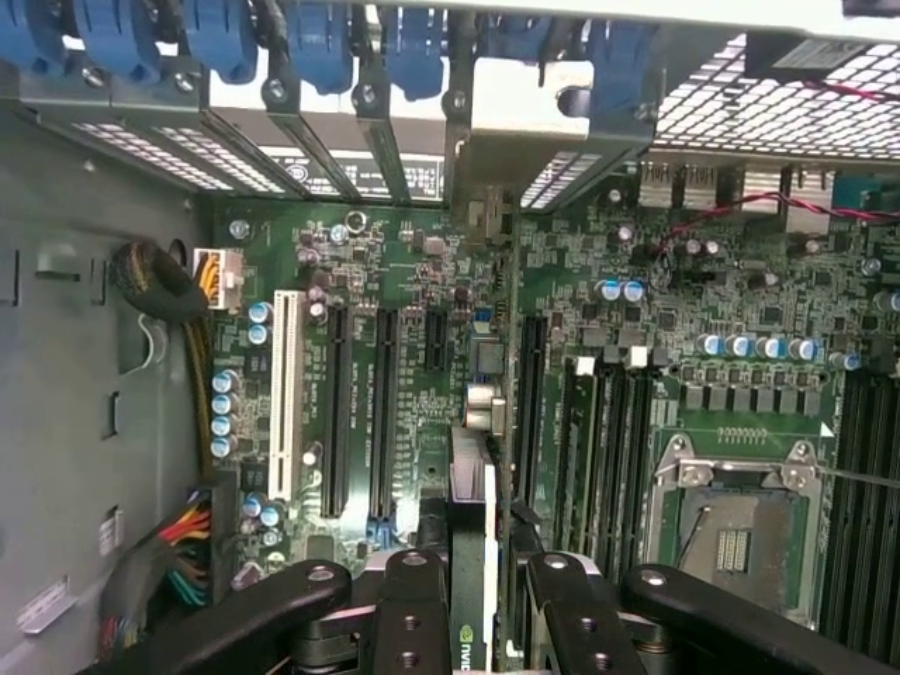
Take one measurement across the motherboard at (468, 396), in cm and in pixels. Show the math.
True size ≈ 27.1 cm
Edge pixels: (214, 380), (842, 421)
Apparent size = √((842 - 214)² + (421 - 380)²) = 629 px
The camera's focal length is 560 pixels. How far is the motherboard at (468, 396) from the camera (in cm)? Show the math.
Depth = focal length · true size / apparent size = 560 · 27.1 / 629 = 24.1 cm
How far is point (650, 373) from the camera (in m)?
0.225
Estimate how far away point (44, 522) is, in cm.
14.9
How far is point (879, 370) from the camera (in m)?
0.227
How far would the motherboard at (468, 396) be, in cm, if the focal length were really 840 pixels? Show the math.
Depth = focal length · true size / apparent size = 840 · 27.1 / 629 = 36.2 cm
